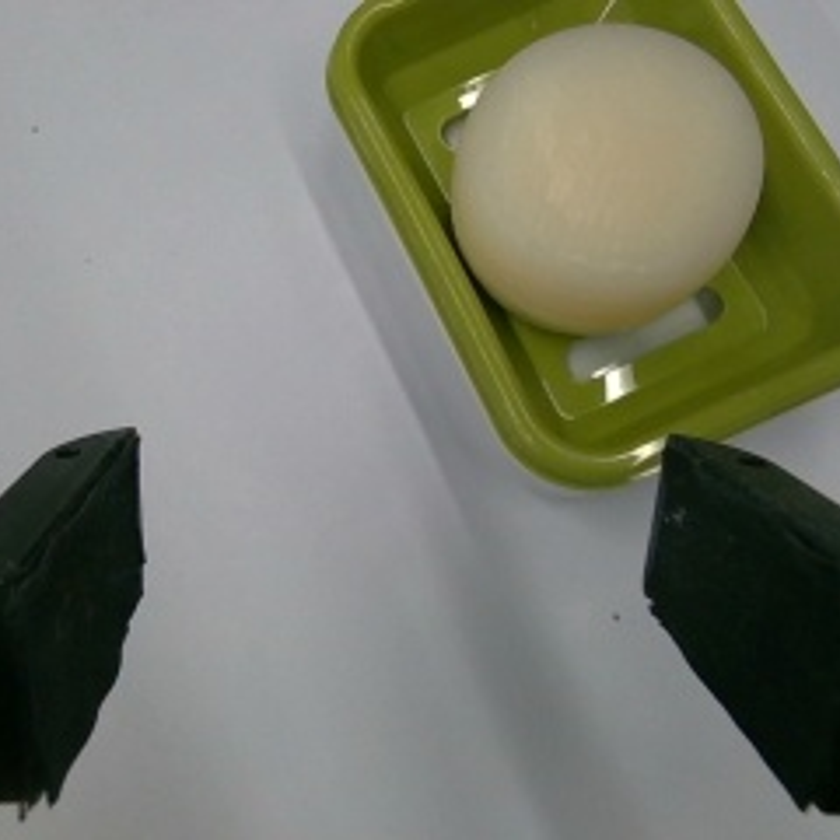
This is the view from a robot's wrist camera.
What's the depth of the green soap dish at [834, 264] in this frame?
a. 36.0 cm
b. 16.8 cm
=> b
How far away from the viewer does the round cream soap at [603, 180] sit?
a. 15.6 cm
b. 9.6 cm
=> a
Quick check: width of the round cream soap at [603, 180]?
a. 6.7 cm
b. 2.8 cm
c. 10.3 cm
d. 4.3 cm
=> a
